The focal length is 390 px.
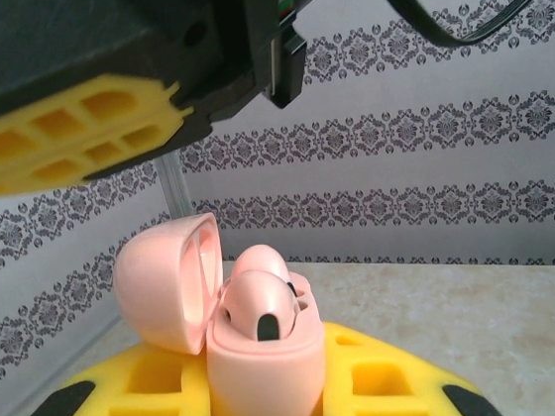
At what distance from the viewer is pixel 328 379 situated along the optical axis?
2.53 inches

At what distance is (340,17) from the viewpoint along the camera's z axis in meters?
0.60

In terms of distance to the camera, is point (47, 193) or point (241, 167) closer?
point (47, 193)

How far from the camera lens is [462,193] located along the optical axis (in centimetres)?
63.8

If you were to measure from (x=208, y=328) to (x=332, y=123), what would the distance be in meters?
0.63

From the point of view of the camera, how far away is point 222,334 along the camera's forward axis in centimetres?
6.3

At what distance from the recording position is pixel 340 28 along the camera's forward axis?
1.978ft

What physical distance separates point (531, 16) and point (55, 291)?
777 mm

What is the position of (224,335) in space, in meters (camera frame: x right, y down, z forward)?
(-0.009, 0.020, 0.063)

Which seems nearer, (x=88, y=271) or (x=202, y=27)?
(x=202, y=27)

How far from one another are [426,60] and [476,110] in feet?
0.34

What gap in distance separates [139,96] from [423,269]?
2.009 feet

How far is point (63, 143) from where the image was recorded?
0.270 feet

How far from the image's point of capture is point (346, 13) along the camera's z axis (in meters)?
0.59

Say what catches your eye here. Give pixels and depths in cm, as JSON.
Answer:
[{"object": "pink charging case", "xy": [262, 375], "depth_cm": 5.8}]

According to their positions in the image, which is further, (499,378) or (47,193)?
(47,193)

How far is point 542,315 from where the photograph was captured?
0.48 meters

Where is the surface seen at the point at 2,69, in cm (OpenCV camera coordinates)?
(-4.6, -2.3, 6.3)
